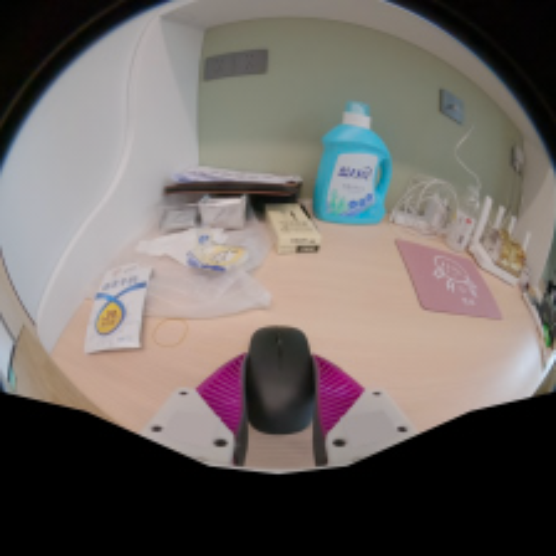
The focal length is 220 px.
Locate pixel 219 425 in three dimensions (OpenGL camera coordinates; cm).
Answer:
(-2.4, -6.2, -7.2)

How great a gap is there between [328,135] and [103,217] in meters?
0.447

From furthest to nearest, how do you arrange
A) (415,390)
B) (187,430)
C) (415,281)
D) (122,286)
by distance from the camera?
(415,281) → (122,286) → (415,390) → (187,430)

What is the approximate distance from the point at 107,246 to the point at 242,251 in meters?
0.253

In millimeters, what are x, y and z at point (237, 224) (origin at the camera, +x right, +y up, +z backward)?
(-76, 97, -387)

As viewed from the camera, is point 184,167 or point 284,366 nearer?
point 284,366

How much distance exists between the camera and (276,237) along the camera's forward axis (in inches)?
13.68

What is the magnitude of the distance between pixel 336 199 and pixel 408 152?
0.906 ft

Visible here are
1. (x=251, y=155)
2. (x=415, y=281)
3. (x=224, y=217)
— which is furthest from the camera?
(x=251, y=155)

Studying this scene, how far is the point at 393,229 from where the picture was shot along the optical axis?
463 millimetres

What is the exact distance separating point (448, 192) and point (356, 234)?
35.9 centimetres

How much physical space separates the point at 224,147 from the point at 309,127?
231 mm

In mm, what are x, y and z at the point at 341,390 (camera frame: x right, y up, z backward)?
(34, -61, -103)

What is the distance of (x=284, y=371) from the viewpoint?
130 millimetres

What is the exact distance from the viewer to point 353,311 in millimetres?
265

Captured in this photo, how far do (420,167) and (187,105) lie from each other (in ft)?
2.087

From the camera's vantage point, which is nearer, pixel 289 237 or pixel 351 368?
pixel 351 368

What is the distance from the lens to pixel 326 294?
28.7cm

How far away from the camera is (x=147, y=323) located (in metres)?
0.228

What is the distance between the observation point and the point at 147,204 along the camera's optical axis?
0.379 m

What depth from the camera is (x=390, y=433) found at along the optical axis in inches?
2.38

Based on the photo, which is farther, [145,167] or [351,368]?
[145,167]

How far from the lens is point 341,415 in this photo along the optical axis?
0.264 ft
